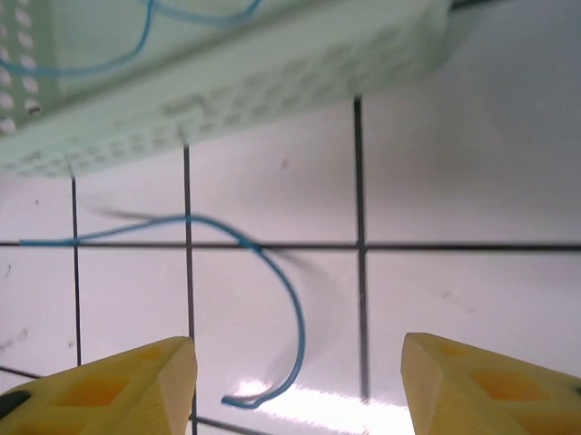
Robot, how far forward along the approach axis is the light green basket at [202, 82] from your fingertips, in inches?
1.6 inches.
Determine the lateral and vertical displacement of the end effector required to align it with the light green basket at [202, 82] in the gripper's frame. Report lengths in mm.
Go 27 millimetres left and 63 millimetres up.
